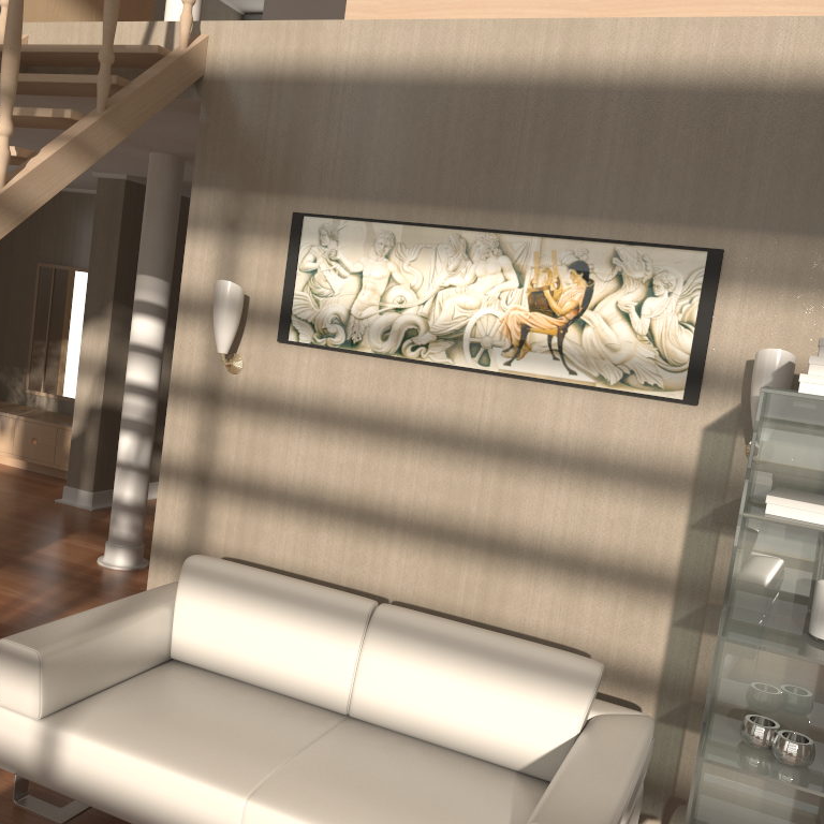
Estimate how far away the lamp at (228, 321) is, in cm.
362.9
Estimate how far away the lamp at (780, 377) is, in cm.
284.8
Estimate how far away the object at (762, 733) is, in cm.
256.0
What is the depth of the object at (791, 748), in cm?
247.8
